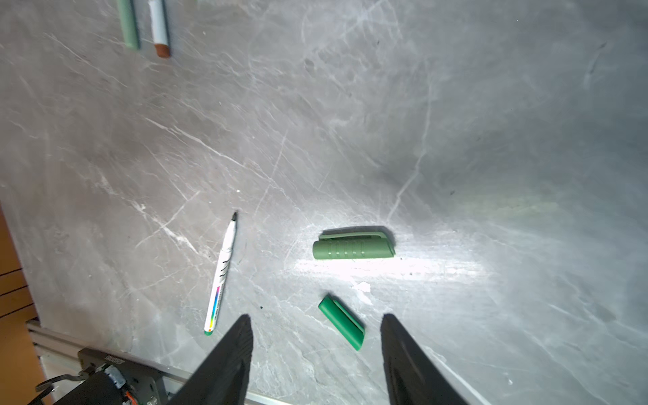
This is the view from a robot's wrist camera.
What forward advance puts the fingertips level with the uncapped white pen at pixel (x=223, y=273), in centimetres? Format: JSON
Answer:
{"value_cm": 10.0}
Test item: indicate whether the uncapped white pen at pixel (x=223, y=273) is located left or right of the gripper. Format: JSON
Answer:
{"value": "left"}
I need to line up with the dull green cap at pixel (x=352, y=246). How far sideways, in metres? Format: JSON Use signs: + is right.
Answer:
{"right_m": 0.024}
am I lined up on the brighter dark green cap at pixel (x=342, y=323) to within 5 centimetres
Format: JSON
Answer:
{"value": false}
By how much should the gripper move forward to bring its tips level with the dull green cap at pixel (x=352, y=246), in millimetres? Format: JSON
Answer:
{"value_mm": 67}
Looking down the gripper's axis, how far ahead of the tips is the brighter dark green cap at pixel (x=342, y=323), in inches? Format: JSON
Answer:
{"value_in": 2.2}
